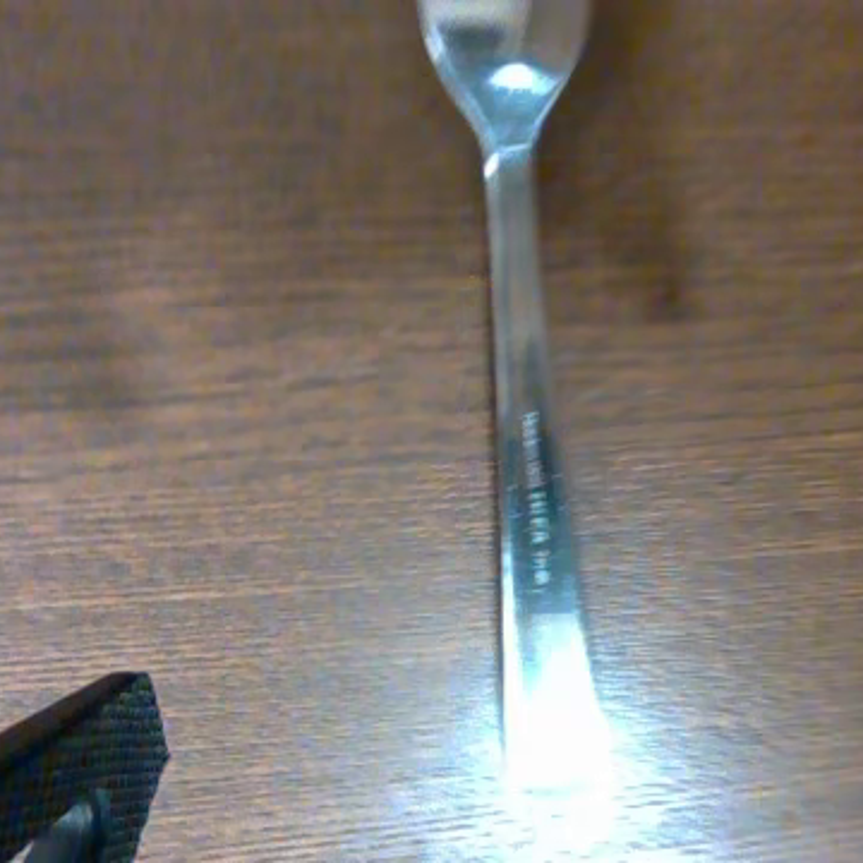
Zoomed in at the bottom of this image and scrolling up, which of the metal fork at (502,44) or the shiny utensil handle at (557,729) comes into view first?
the shiny utensil handle

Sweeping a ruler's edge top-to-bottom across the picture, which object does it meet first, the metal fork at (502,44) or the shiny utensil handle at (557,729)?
the metal fork

